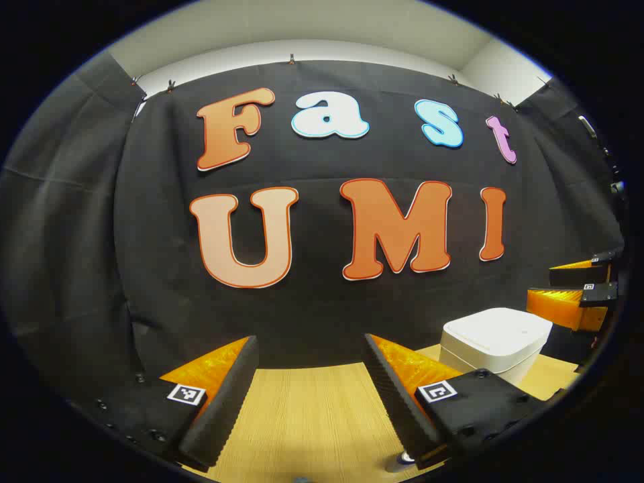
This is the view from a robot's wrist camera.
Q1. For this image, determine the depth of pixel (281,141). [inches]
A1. 21.3 in

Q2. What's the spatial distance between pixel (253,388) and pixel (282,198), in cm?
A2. 60.6 cm

